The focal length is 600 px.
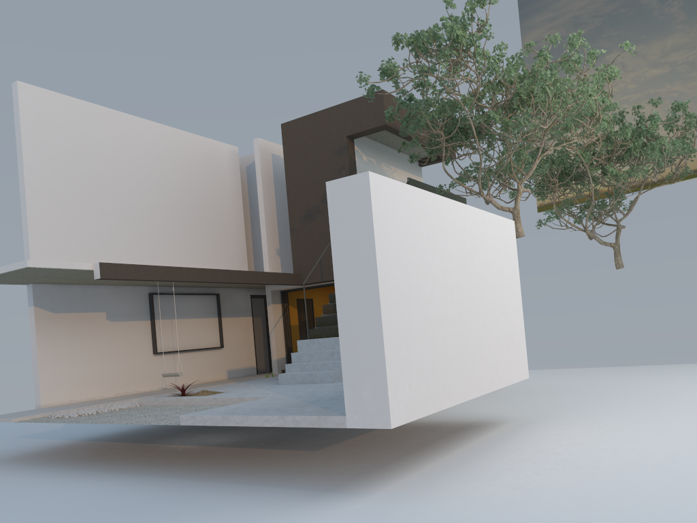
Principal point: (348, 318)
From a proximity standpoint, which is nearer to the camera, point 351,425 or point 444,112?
point 351,425

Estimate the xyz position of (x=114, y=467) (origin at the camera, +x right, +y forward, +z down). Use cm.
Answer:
(-318, 814, 202)

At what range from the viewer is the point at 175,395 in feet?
33.3

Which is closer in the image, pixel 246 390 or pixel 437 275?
pixel 437 275

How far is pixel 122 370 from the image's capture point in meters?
11.9

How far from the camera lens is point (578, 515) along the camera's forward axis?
4596 mm

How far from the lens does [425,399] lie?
6064 mm

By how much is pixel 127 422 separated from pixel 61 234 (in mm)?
5087

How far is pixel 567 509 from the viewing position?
4763 millimetres

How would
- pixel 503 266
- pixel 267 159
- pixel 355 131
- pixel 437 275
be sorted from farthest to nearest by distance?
1. pixel 267 159
2. pixel 355 131
3. pixel 503 266
4. pixel 437 275

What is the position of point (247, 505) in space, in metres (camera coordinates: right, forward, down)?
(-0.95, 5.67, 1.77)

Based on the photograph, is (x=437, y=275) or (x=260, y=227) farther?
(x=260, y=227)

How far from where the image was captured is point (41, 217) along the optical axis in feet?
35.4

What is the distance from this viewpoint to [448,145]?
10942mm

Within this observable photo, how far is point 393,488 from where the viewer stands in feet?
19.1

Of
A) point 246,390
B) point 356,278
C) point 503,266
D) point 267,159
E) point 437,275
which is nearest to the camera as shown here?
point 356,278

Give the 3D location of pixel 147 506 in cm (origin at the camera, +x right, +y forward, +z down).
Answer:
(-199, 596, 186)

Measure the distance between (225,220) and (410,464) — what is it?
9616mm

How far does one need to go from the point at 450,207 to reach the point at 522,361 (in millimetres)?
2913

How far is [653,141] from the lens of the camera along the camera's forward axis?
50.8ft

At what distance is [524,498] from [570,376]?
10.4 meters

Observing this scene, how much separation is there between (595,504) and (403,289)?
2520 mm

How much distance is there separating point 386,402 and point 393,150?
1050cm
